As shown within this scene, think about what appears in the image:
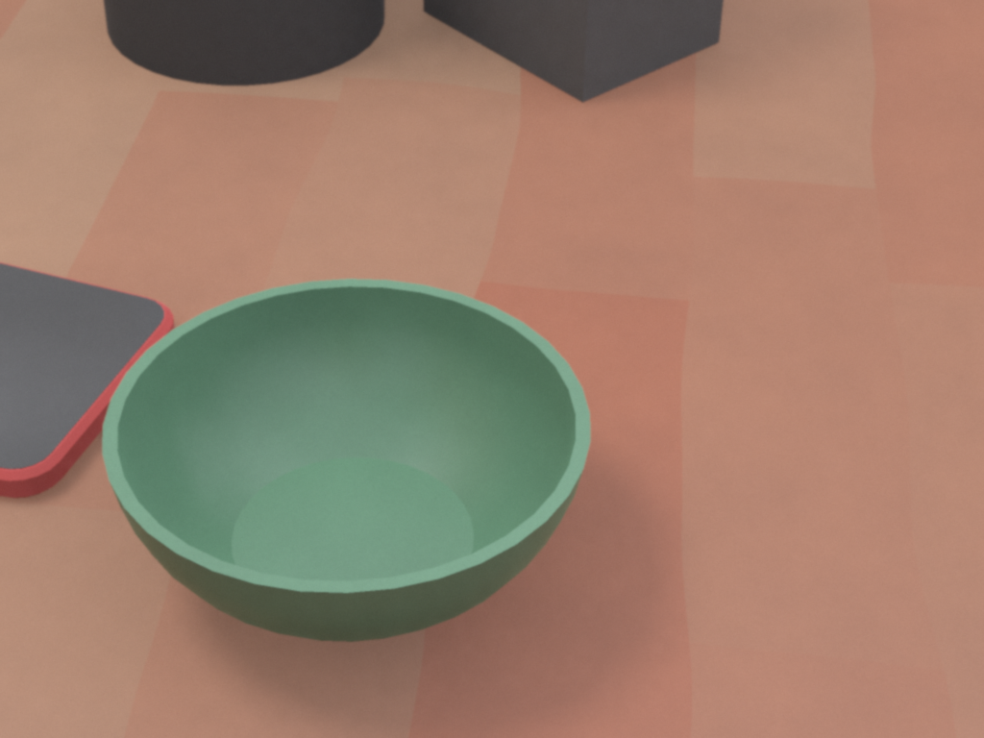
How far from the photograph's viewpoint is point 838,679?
14.61 inches

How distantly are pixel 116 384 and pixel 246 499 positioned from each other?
1.93 inches

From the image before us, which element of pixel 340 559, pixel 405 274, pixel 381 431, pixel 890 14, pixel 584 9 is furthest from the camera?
pixel 890 14

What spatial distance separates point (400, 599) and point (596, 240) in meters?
0.176

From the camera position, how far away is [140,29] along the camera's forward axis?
1.814 feet

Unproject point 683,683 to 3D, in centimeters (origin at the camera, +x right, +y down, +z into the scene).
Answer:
(3.8, 6.3, 37.0)

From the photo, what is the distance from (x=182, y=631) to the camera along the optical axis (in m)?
0.378

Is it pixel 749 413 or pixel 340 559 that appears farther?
pixel 749 413

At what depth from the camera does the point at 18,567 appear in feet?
1.287

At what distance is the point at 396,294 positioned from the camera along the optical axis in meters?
0.412

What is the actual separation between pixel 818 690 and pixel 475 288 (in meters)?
0.152

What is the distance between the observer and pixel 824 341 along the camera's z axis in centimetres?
45.9

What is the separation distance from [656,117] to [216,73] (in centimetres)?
13.2

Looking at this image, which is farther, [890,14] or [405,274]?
[890,14]

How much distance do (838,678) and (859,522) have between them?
48mm

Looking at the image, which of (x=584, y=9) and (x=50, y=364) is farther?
(x=584, y=9)

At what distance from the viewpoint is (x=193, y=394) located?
0.402 metres

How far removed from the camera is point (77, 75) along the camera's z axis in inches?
21.95

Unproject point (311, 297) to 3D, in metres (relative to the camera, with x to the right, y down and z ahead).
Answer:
(-0.040, -0.016, 0.411)

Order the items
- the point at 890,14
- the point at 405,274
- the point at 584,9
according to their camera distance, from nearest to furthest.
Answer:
1. the point at 405,274
2. the point at 584,9
3. the point at 890,14

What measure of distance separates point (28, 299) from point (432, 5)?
0.626 feet

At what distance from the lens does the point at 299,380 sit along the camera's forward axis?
0.416 m

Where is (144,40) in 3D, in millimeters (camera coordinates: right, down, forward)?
(-104, -98, 555)
